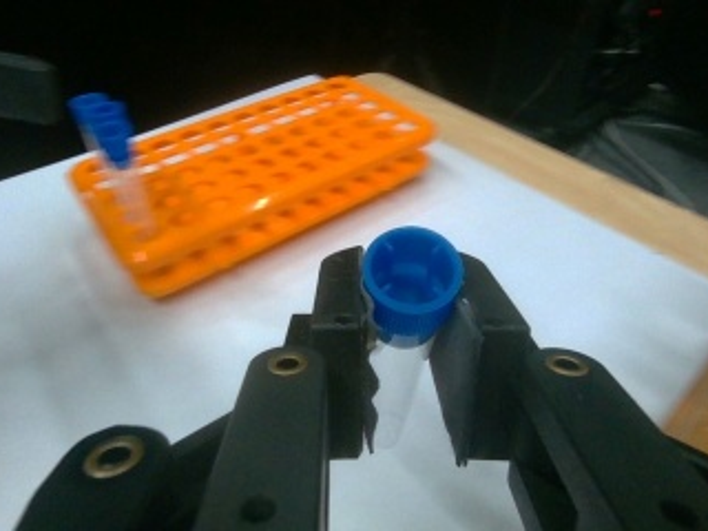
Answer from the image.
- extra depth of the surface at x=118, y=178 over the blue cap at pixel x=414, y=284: 163 millimeters
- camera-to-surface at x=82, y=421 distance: 244 millimeters
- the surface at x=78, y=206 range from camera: 375 millimeters
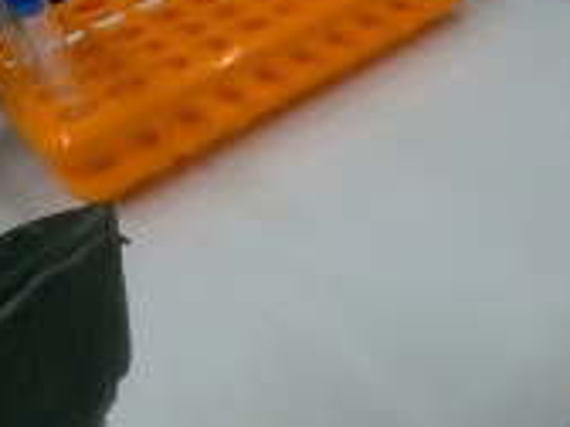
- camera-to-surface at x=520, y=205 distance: 295 millimeters
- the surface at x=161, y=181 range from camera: 360 millimeters
